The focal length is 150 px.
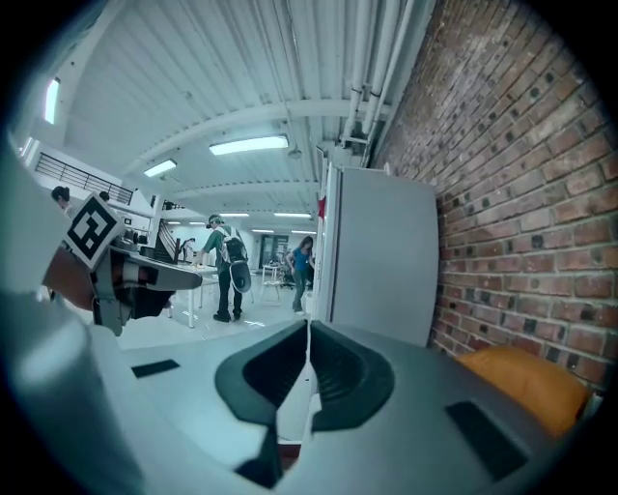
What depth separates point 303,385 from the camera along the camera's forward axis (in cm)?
97.1

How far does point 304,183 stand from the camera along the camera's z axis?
3262 millimetres

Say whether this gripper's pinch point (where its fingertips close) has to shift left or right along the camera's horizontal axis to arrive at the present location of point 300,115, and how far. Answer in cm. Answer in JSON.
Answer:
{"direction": "left", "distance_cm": 11.8}

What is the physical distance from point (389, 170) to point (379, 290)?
1154 millimetres

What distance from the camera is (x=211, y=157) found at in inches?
90.52

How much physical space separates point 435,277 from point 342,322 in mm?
475

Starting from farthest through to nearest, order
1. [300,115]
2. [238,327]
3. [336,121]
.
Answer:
[238,327] → [336,121] → [300,115]

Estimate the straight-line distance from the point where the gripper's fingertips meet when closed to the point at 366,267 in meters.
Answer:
0.517

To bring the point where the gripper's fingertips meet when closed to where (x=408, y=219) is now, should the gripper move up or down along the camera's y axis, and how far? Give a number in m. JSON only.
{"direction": "up", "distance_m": 0.187}

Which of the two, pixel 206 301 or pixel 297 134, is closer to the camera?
pixel 297 134

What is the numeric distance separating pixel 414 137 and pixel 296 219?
138.65 inches

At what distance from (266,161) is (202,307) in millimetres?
3028

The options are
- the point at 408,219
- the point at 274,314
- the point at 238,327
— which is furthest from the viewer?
the point at 274,314

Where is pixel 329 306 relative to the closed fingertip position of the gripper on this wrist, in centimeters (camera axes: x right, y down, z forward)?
(8.0, 17.7, 45.6)

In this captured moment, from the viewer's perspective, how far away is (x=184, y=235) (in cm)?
424.0

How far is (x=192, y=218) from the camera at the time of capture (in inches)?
161.10

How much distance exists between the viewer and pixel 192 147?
192.6cm

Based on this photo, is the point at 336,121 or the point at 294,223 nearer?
the point at 336,121

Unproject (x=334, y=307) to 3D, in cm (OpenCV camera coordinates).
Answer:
(9.3, 23.4, 56.1)

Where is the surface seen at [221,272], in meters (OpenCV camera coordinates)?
(-1.369, 0.342, 2.013)

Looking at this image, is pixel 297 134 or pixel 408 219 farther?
pixel 297 134

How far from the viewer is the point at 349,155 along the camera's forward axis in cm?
180.5

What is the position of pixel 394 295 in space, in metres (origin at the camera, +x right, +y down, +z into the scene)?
(0.350, 0.192, 0.554)

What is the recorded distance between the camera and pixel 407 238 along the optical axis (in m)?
0.572

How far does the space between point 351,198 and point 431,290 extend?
1.817ft

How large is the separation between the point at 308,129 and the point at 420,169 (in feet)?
5.746

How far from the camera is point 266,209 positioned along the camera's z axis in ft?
14.212
